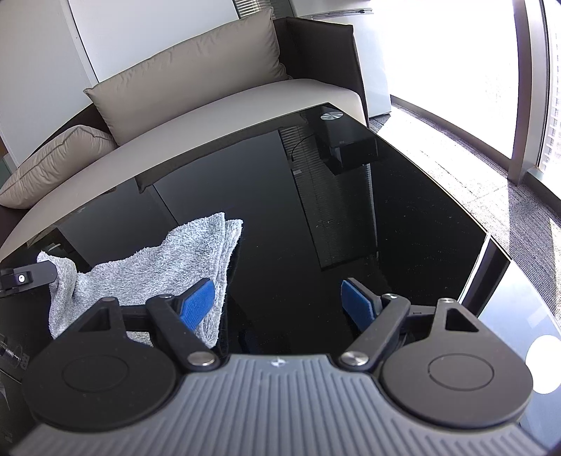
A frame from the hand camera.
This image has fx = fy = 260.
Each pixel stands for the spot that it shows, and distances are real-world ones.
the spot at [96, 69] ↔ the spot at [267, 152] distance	155.4cm
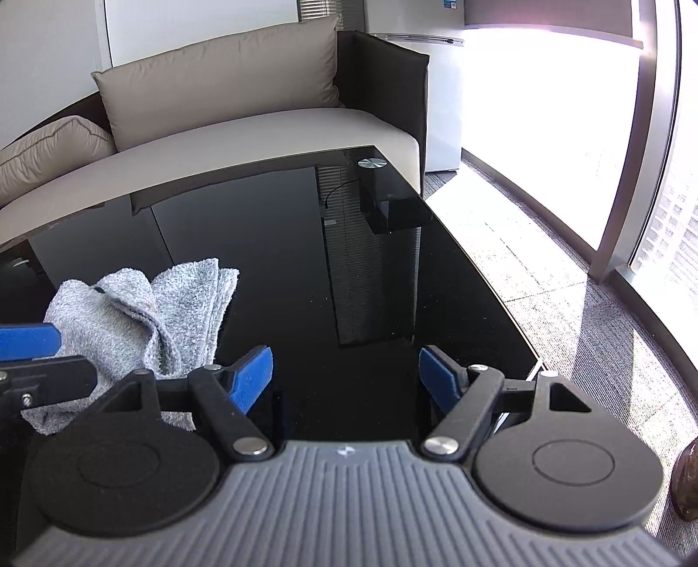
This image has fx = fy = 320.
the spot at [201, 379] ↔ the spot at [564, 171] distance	117.4cm
